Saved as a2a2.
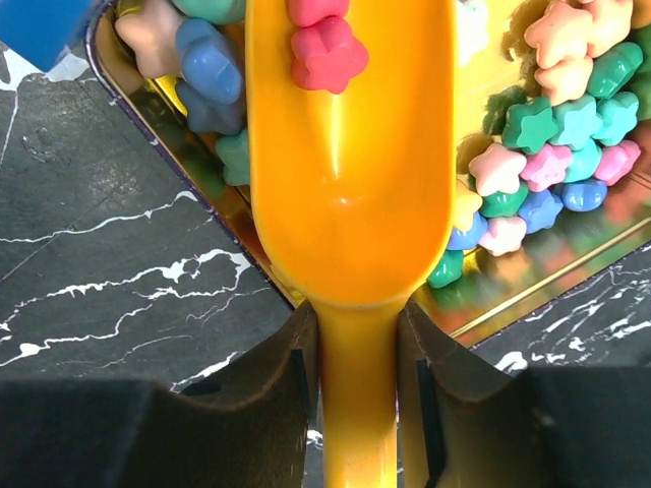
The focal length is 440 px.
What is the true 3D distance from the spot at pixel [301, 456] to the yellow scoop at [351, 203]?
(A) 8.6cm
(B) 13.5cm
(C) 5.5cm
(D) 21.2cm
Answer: (A) 8.6cm
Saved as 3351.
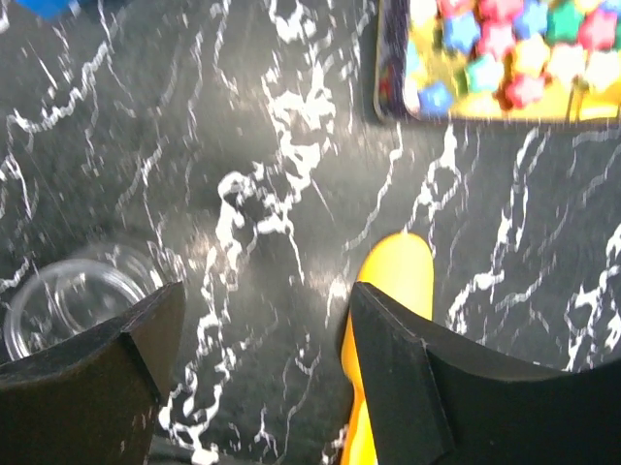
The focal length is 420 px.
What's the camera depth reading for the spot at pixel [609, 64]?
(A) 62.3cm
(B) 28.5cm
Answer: (B) 28.5cm
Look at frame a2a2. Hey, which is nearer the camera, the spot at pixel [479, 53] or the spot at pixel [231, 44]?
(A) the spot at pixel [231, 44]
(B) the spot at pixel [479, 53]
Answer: (A) the spot at pixel [231, 44]
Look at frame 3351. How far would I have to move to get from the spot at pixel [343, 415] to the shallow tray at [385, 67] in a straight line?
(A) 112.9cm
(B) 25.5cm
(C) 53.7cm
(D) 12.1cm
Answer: (B) 25.5cm
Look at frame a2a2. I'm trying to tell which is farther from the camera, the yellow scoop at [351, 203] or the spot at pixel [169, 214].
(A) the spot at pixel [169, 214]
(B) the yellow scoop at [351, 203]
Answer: (A) the spot at pixel [169, 214]
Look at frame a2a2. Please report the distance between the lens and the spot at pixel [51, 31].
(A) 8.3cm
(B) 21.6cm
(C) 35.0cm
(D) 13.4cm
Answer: (A) 8.3cm
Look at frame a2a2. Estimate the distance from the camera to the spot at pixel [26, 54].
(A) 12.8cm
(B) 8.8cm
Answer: (B) 8.8cm
